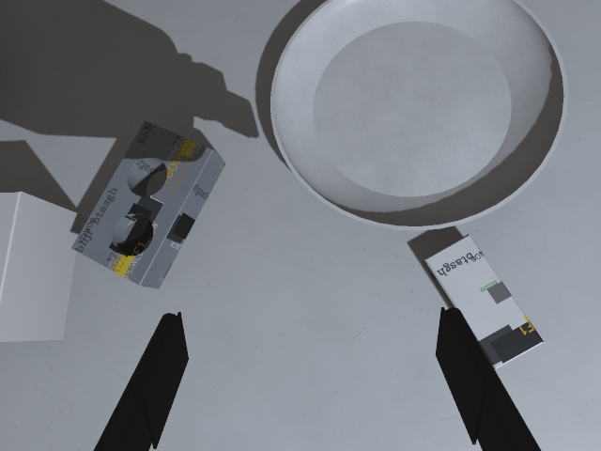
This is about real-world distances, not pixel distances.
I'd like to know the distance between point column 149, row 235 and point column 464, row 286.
0.175m
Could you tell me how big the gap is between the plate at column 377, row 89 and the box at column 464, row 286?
0.007m
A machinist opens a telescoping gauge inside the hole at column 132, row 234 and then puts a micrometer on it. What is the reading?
0.025m
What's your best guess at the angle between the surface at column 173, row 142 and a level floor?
0°
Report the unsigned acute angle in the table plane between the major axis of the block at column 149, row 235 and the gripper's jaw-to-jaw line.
63°
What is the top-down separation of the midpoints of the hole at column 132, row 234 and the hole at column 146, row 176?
0.035m
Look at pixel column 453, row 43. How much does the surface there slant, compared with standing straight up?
90°
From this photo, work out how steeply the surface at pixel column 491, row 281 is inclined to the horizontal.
0°
